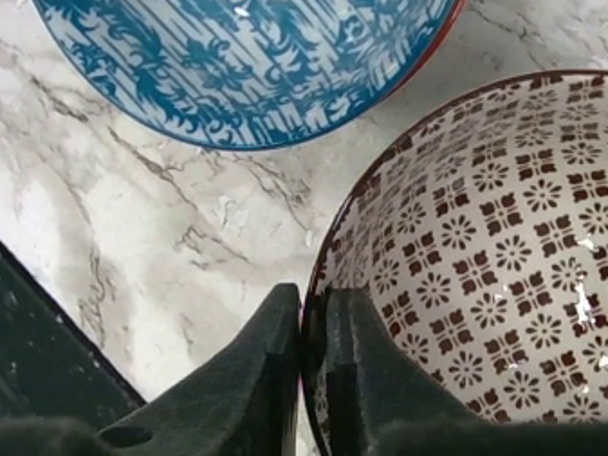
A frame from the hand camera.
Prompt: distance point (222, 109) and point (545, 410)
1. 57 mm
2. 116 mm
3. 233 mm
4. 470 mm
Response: 2.

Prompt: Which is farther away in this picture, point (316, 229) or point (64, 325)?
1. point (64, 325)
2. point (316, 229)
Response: 1.

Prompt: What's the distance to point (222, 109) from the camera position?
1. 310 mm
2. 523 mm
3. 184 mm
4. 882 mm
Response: 3.

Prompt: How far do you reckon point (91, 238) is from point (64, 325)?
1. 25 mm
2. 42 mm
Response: 2.

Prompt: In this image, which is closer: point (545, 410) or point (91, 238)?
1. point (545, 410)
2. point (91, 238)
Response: 1.

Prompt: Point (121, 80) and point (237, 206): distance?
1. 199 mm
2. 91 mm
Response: 2.

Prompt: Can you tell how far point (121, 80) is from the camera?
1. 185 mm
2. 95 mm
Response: 1.

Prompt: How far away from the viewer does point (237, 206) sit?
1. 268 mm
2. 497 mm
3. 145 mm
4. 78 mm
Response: 1.

